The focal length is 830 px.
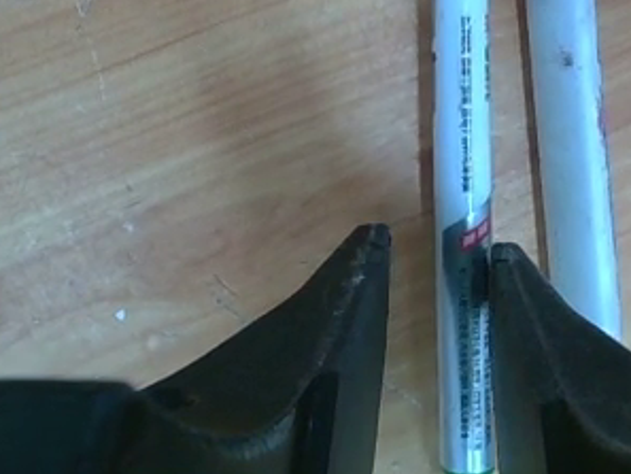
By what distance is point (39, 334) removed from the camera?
0.16 metres

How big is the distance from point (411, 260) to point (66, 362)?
6.4 centimetres

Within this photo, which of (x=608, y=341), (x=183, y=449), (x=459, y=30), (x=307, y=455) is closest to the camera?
(x=183, y=449)

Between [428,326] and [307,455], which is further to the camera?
[428,326]

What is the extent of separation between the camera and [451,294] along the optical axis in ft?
0.49

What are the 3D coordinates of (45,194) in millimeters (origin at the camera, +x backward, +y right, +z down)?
(-150, -46, -8)

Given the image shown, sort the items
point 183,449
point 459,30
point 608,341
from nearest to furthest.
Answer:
point 183,449 → point 608,341 → point 459,30

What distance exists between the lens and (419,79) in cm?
15.0

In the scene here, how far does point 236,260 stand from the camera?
0.15m

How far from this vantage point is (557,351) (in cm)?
9.1

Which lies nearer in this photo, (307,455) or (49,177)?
(307,455)

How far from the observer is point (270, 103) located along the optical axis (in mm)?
149

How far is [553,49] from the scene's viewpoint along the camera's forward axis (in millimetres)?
142

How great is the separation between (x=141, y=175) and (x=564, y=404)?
96mm

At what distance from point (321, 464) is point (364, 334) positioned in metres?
0.03

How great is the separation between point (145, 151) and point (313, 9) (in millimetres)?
38

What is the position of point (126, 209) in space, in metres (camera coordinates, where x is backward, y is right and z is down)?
(-0.152, -0.033, -0.005)

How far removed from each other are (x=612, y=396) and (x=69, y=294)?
4.10 inches

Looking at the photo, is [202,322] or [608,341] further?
[202,322]

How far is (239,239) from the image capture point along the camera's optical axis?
0.506 feet

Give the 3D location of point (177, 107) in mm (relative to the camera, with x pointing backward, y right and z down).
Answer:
(-148, -24, -23)

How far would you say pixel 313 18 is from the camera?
0.15 meters

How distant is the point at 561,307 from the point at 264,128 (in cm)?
6.6
